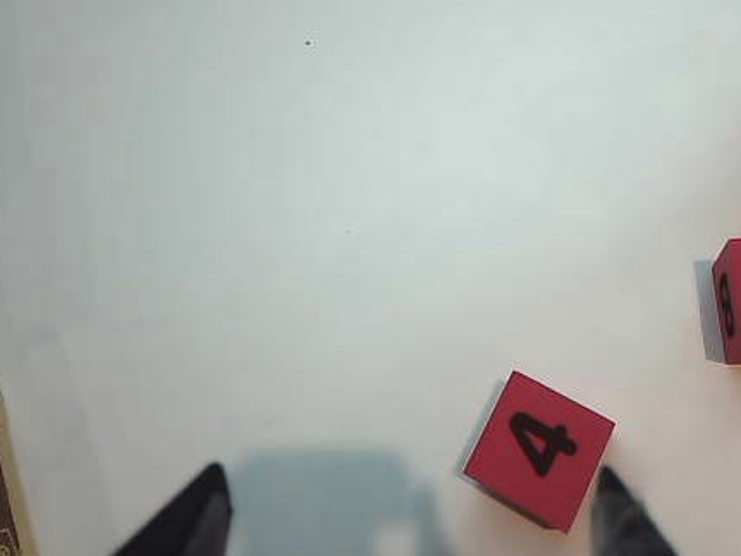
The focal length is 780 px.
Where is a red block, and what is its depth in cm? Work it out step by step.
Position in the image: (540, 446)
Endpoints: (513, 506), (566, 398)
Apparent size = sqrt((566 - 513)^2 + (506 - 398)^2) = 120 px
True size ≈ 5.1 cm
Distance = focal length * true size / apparent size = 780 * 5.1 / 120 = 33.1 cm
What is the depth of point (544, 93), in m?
0.464
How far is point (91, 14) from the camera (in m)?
0.525
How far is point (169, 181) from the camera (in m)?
0.471
